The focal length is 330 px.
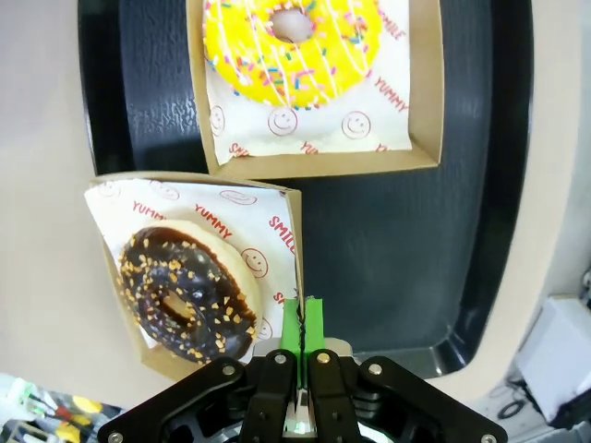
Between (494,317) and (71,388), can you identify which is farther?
(71,388)

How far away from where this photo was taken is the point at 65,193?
231 millimetres

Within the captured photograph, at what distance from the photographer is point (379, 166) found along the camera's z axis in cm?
18.2

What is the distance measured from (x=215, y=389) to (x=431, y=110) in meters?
0.17

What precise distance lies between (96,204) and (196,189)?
0.212ft

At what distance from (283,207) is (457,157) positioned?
0.14m

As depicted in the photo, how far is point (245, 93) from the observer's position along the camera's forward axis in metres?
0.16

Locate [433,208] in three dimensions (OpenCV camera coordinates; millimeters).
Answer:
(98, -16, 227)

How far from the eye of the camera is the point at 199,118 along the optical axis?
0.555ft

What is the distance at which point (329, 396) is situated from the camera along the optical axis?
0.275ft

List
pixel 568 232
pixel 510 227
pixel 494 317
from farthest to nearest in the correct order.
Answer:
pixel 568 232
pixel 494 317
pixel 510 227

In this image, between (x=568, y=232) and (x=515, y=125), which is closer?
(x=515, y=125)

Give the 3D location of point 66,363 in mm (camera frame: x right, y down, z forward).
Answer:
(-292, 169, 330)

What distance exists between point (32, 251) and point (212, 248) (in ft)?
0.83

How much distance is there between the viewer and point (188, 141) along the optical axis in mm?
210

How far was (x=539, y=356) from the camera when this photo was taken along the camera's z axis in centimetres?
134.4

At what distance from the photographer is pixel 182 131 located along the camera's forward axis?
0.678 feet

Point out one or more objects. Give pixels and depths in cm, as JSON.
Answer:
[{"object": "yellow donut", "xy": [294, 47], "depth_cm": 14.9}]
